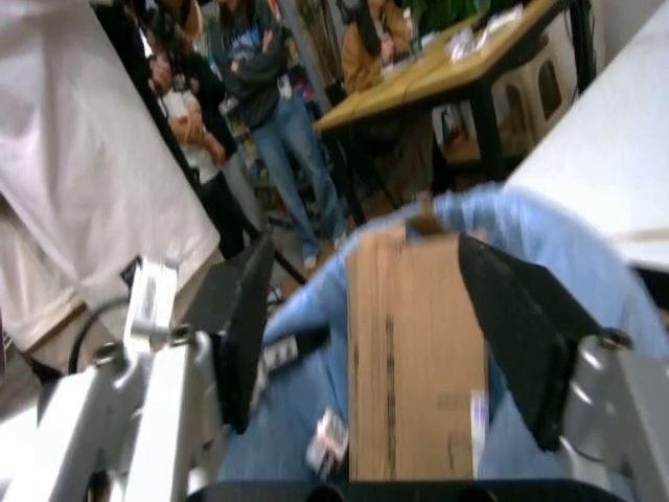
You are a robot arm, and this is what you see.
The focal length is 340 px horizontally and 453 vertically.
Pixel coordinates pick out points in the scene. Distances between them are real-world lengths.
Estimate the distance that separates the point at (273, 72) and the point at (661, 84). roughly 182.7 cm
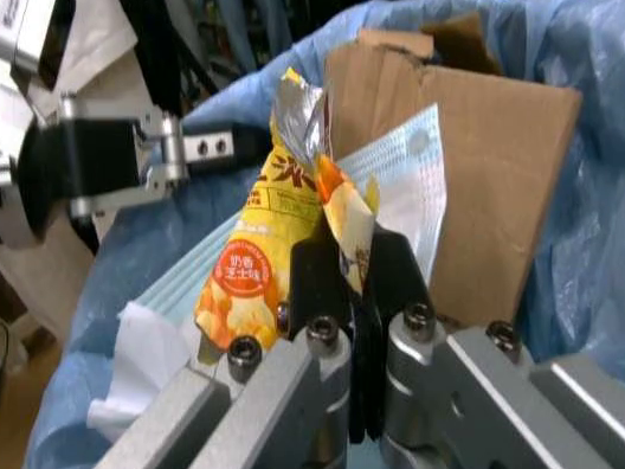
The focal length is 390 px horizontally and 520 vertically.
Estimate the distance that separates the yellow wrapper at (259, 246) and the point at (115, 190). roughly 10.1 cm
